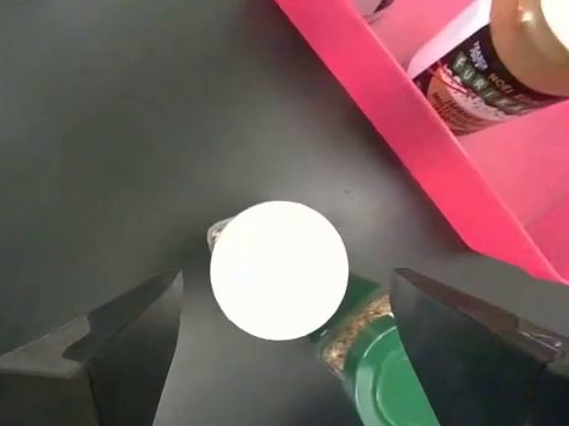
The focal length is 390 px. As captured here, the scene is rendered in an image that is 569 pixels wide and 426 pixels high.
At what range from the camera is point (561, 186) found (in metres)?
0.257

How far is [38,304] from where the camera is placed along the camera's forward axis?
20.9 centimetres

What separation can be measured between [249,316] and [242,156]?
0.128m

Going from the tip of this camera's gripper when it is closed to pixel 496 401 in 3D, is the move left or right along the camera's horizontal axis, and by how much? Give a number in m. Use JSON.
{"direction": "right", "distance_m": 0.036}

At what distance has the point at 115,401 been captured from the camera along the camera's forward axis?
2.51 inches

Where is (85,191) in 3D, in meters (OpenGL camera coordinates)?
(-0.116, 0.013, -0.214)

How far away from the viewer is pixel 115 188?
217 millimetres

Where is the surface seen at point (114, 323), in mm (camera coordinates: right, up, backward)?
(-31, -20, -68)

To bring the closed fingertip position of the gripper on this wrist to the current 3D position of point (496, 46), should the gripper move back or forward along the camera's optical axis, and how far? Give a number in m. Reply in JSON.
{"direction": "forward", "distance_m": 0.045}

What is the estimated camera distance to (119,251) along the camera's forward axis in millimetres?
217

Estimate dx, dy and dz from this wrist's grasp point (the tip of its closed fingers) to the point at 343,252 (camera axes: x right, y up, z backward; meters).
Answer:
(0.018, 0.007, -0.022)

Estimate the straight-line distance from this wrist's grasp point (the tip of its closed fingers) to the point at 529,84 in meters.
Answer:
0.126

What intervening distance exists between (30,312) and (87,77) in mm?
141

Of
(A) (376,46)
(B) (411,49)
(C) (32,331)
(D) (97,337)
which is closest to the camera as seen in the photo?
(D) (97,337)

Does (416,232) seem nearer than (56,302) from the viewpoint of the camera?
No

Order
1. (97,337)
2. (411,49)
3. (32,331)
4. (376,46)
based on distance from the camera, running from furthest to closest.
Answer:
(411,49)
(32,331)
(376,46)
(97,337)

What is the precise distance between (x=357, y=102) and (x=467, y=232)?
100 mm

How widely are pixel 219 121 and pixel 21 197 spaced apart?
0.403 ft

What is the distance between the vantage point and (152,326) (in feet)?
0.260

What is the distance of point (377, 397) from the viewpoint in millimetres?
126

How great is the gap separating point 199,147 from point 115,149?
0.049m

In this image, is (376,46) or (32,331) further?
(32,331)

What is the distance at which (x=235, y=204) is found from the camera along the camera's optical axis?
0.228 meters

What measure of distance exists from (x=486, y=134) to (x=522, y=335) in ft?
0.699

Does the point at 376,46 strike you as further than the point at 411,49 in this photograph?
No

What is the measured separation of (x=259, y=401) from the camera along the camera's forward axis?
22.8 cm

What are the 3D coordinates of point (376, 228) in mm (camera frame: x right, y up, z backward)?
(56, -10, -240)
